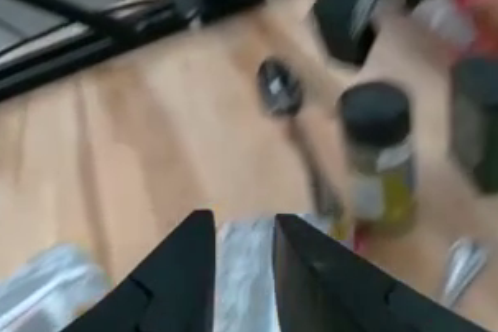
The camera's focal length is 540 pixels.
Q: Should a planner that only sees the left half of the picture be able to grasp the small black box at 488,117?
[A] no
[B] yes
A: [A] no
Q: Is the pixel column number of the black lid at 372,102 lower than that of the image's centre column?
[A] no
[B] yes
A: [A] no
